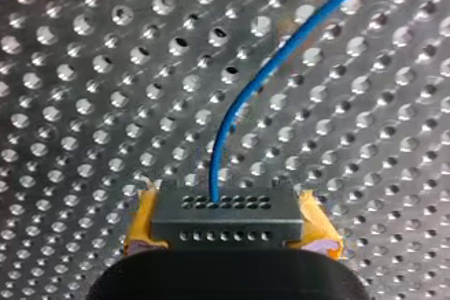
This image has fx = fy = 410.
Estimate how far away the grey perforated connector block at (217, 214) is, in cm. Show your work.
Physical size ≈ 3.9 cm
Opposite edges: (154, 213), (301, 217)
Size in the image = √((301 - 154)² + (217 - 213)²) = 147 px
Distance from the camera = focal length × physical size / size in the image = 410 × 3.9 / 147 = 10.9 cm
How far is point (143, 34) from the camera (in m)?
0.195
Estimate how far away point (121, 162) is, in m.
0.242
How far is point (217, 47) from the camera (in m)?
0.195
